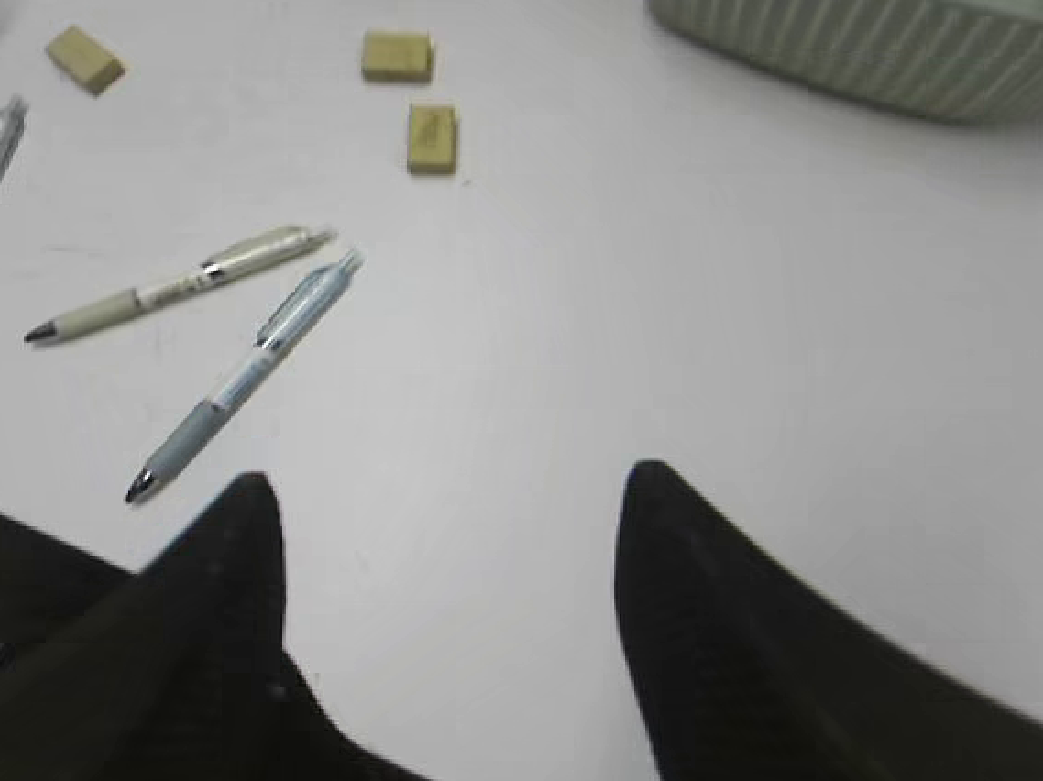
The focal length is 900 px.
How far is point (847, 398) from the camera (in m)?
0.372
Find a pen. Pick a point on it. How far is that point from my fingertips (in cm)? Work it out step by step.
Where the fingertips would meet: at (451, 534), depth ≈ 12.1 cm
Pen: at (329, 283), depth ≈ 39.9 cm
Forward = object depth − fingertip depth = 39.9 − 12.1 = 27.8 cm
Right of the fingertips ≈ -5.7 cm
Down from the fingertips ≈ -5.3 cm
Distance = √(forward² + right² + down²) = √(27.8² + (-5.7)² + (-5.3)²) = 28.9 cm
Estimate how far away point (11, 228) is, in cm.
42.7
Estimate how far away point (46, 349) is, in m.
0.407
